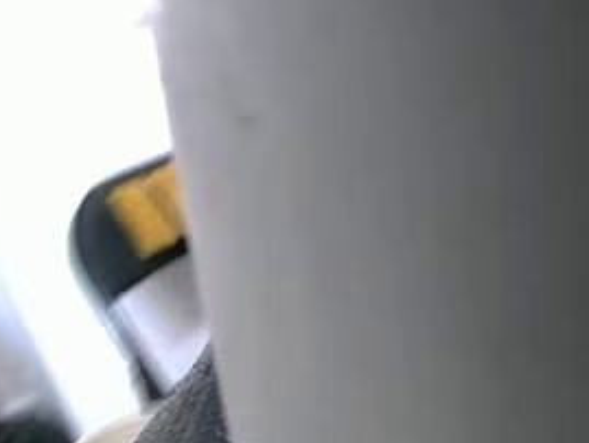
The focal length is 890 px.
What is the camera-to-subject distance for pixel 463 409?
5.2 centimetres

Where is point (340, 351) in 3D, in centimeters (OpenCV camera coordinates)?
(0.3, 0.8, 5.5)

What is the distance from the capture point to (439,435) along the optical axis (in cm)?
5.4

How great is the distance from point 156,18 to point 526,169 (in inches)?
1.03

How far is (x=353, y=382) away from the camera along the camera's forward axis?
0.055 metres

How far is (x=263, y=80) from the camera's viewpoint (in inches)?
1.97

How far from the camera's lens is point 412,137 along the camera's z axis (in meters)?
0.046

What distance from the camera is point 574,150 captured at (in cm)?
4.3

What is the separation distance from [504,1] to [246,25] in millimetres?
15

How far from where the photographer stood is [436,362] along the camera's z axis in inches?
2.02

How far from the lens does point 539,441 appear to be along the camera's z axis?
5.1 cm

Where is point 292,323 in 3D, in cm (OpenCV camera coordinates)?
(0.0, 0.6, 5.7)

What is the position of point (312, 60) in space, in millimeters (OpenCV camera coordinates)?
(1, -9, 47)

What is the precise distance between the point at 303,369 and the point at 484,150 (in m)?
0.021

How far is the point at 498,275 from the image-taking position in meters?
0.047
